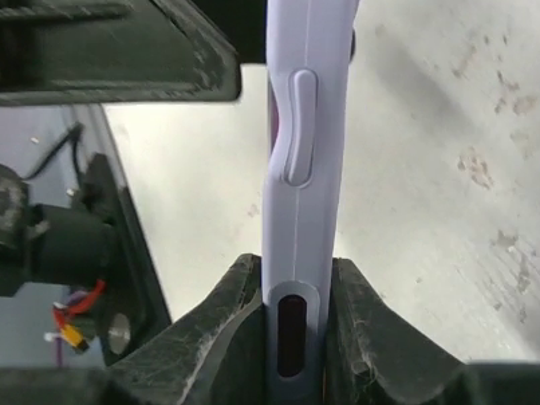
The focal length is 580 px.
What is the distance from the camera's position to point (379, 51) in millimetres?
300

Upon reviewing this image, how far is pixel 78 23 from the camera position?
6.18 inches

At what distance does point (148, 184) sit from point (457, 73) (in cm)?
29.1

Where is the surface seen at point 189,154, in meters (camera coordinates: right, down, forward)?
(-0.059, -0.035, 0.436)

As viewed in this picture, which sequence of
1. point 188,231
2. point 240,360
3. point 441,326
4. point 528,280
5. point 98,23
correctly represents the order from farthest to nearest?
point 188,231 > point 441,326 > point 528,280 > point 98,23 > point 240,360

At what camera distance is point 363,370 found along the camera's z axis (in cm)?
7.7

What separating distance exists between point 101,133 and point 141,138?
3.50 inches

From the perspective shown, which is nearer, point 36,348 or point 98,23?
point 98,23

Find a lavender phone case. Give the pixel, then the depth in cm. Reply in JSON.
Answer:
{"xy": [316, 38], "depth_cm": 9.0}

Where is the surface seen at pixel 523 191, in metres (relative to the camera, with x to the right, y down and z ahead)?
(0.100, -0.004, 0.224)

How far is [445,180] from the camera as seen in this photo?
253 millimetres

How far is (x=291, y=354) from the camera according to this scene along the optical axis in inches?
4.27

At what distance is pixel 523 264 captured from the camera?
0.218 m

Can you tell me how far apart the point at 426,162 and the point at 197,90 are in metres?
0.147

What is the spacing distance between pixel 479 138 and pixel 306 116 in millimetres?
172

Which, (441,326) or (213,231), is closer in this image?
(441,326)

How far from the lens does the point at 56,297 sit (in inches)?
22.92

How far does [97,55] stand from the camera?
15.8 cm
